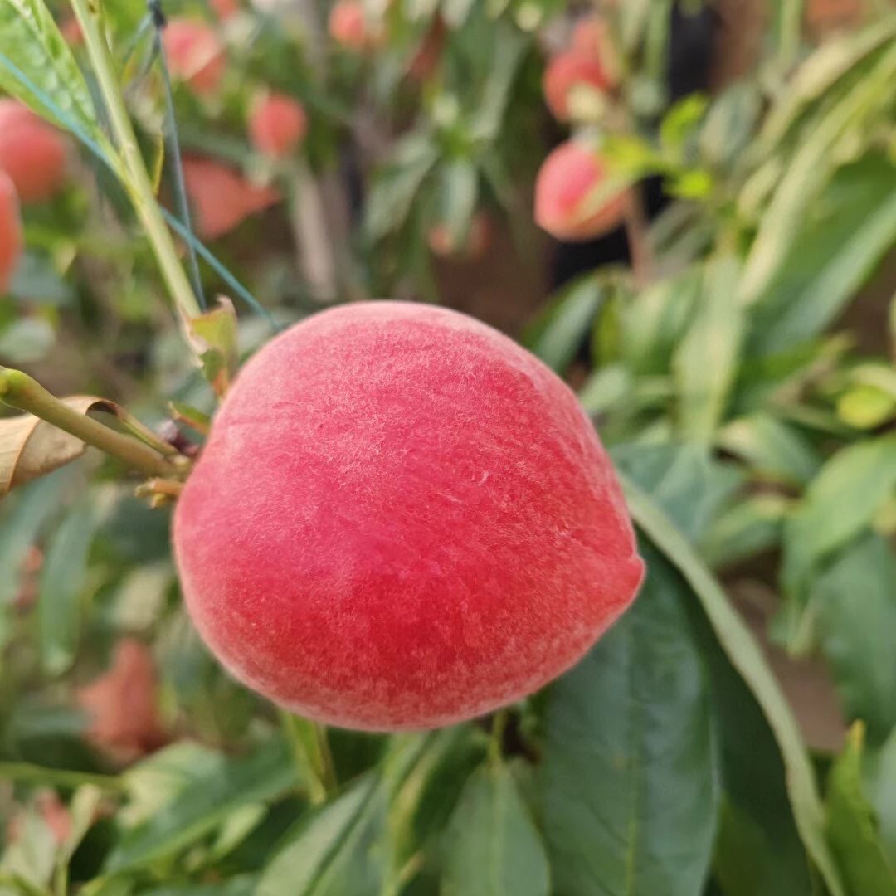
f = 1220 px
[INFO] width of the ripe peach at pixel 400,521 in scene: 2.8 inches
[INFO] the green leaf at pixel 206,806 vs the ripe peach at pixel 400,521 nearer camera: the ripe peach
